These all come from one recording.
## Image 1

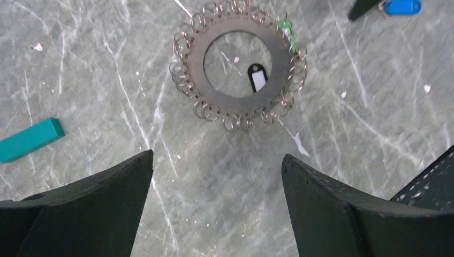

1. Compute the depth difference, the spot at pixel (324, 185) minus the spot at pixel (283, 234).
-0.187 m.
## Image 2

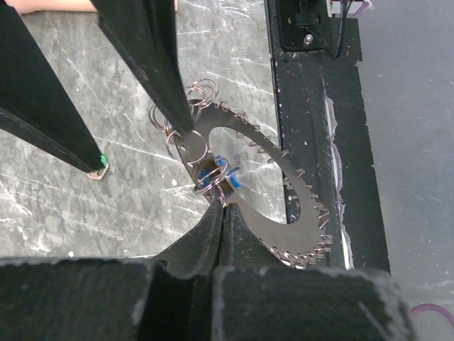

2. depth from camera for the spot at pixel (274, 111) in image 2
0.399 m.
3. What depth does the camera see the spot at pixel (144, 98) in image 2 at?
0.396 m.
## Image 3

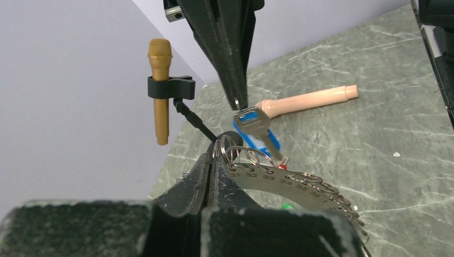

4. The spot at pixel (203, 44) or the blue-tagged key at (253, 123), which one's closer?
The spot at pixel (203, 44).
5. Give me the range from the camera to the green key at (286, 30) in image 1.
0.294 m.
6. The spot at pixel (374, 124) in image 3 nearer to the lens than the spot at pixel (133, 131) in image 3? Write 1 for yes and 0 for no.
1
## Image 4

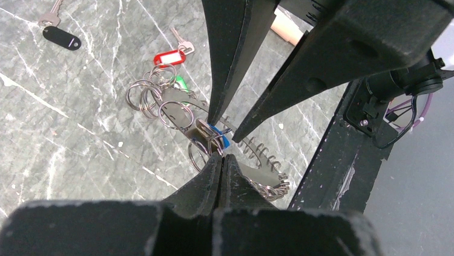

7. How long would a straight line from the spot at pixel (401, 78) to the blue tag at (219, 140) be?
0.375 m.
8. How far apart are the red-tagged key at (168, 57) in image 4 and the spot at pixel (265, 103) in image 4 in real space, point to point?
0.320 m.
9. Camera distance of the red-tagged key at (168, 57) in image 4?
0.405 m.
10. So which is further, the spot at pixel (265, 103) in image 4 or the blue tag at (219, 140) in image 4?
The blue tag at (219, 140) in image 4.
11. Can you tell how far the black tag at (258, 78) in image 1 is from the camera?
0.286 m.
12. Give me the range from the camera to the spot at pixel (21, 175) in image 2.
0.373 m.
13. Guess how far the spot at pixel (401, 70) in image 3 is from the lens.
0.484 m.
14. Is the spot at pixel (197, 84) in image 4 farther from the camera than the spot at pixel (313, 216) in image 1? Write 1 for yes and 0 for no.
1
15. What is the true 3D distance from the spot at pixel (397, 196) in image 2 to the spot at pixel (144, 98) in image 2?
0.347 m.
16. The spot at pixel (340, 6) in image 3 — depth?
0.677 m.
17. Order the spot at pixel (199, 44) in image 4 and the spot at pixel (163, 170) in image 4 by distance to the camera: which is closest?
The spot at pixel (163, 170) in image 4.
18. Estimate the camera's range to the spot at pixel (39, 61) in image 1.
0.299 m.
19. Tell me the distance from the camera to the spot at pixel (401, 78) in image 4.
0.400 m.
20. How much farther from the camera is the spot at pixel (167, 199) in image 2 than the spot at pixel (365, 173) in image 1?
0.090 m.
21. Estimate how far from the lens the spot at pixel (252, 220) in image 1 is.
0.281 m.
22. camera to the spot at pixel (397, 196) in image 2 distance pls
0.380 m.
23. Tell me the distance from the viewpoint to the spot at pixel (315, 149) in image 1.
0.286 m.
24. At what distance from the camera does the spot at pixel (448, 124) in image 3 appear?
0.370 m.
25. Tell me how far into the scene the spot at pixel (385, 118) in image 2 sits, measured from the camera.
0.399 m.
